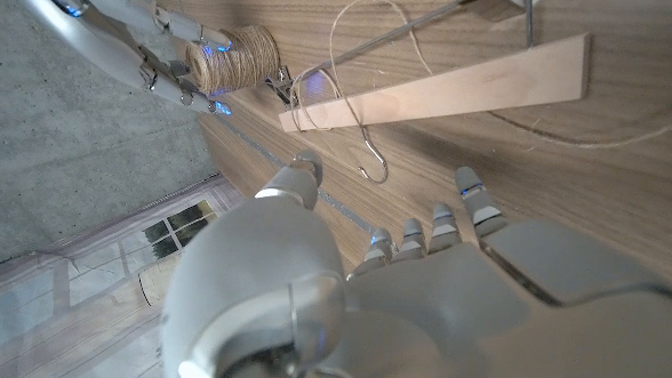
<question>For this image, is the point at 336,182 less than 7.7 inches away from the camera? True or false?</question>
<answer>False</answer>
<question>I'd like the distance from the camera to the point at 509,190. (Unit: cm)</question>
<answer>19</answer>
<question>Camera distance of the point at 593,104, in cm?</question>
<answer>14</answer>
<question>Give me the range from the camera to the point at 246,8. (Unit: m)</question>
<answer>0.39</answer>
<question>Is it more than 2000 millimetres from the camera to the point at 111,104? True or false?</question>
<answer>False</answer>
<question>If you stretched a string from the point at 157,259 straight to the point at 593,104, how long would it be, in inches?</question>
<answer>33</answer>
